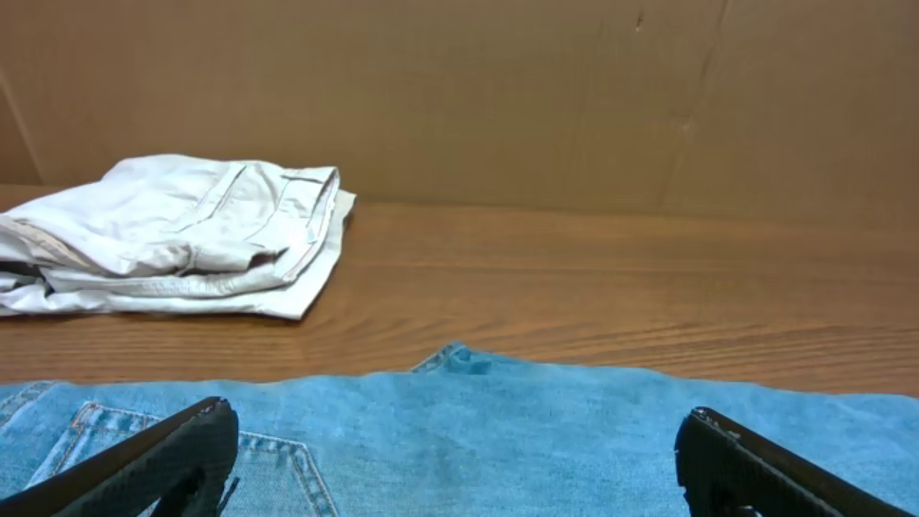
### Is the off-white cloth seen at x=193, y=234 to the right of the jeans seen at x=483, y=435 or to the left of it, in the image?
left

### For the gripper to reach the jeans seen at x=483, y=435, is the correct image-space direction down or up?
down

